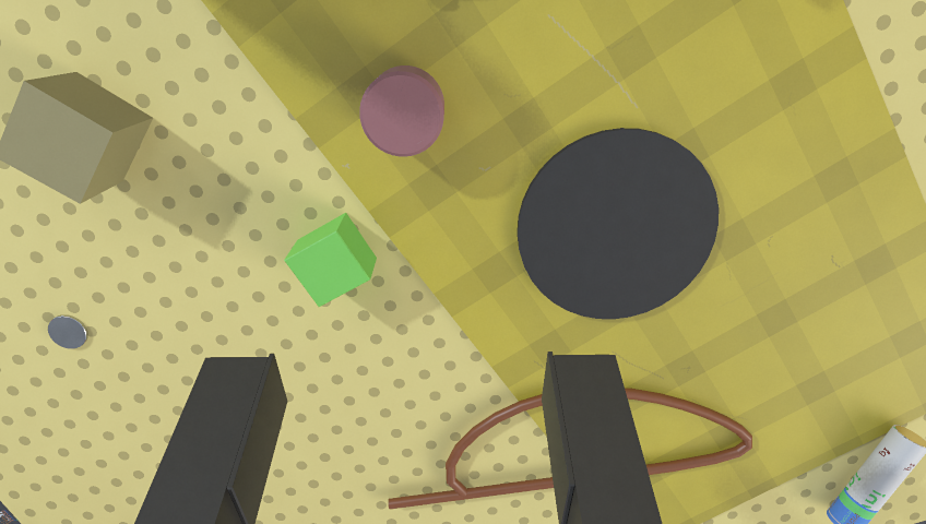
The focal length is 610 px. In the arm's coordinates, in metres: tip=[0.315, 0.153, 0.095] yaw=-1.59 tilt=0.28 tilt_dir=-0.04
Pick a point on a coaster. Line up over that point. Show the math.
Coaster: at (617, 223)
Going straight down, the gripper lands at: (432, 192)
Gap right in the picture ~ 0.085 m
Gap up in the picture ~ -0.013 m
Picture right, in the arm's axes = (cos(yaw), sin(yaw)) = (cos(-1.59), sin(-1.59)) = (-0.019, -1.000)
Picture up, in the arm's axes = (-sin(yaw), cos(yaw)) = (1.000, -0.019)
Move = gap right * picture right + gap up * picture up = 0.085 * (-0.019, -1.000) + (-0.013) * (1.000, -0.019) = (-0.015, -0.085) m
New position = tip + move = (0.315, 0.153) + (-0.015, -0.085) = (0.300, 0.068) m
Distance to move = sqrt((-0.015)**2 + (-0.085)**2) = 0.086 m
Lined up already (within 0.02 m)? 0.086 >= 0.02, so no
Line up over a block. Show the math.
Block: at (331, 260)
Going straight down, the gripper lands at: (432, 192)
Gap right in the picture ~ -0.043 m
Gap up in the picture ~ -0.023 m
Picture right, in the arm's axes = (cos(yaw), sin(yaw)) = (cos(-1.59), sin(-1.59)) = (-0.019, -1.000)
Picture up, in the arm's axes = (-sin(yaw), cos(yaw)) = (1.000, -0.019)
Move = gap right * picture right + gap up * picture up = -0.043 * (-0.019, -1.000) + (-0.023) * (1.000, -0.019) = (-0.022, 0.043) m
New position = tip + move = (0.315, 0.153) + (-0.022, 0.043) = (0.293, 0.196) m
Distance to move = sqrt((-0.022)**2 + 0.043**2) = 0.048 m
Lined up already (within 0.02 m)? 0.048 >= 0.02, so no
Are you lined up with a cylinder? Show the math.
Cylinder: at (403, 110)
Going straight down, the gripper lands at: (432, 192)
Gap right in the picture ~ -0.009 m
Gap up in the picture ~ 0.041 m
Picture right, in the arm's axes = (cos(yaw), sin(yaw)) = (cos(-1.59), sin(-1.59)) = (-0.019, -1.000)
Picture up, in the arm's axes = (-sin(yaw), cos(yaw)) = (1.000, -0.019)
Move = gap right * picture right + gap up * picture up = -0.009 * (-0.019, -1.000) + 0.041 * (1.000, -0.019) = (0.041, 0.008) m
New position = tip + move = (0.315, 0.153) + (0.041, 0.008) = (0.356, 0.161) m
Distance to move = sqrt(0.041**2 + 0.008**2) = 0.042 m
Lined up (within 0.02 m)? 0.042 >= 0.02, so no
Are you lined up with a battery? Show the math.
Battery: at (878, 477)
Going straight down, the gripper lands at: (432, 192)
Gap right in the picture ~ 0.238 m
Gap up in the picture ~ -0.154 m
Picture right, in the arm's axes = (cos(yaw), sin(yaw)) = (cos(-1.59), sin(-1.59)) = (-0.019, -1.000)
Picture up, in the arm's axes = (-sin(yaw), cos(yaw)) = (1.000, -0.019)
Move = gap right * picture right + gap up * picture up = 0.238 * (-0.019, -1.000) + (-0.154) * (1.000, -0.019) = (-0.159, -0.235) m
New position = tip + move = (0.315, 0.153) + (-0.159, -0.235) = (0.156, -0.082) m
Distance to move = sqrt((-0.159)**2 + (-0.235)**2) = 0.284 m
Lined up (within 0.02 m)? 0.284 >= 0.02, so no
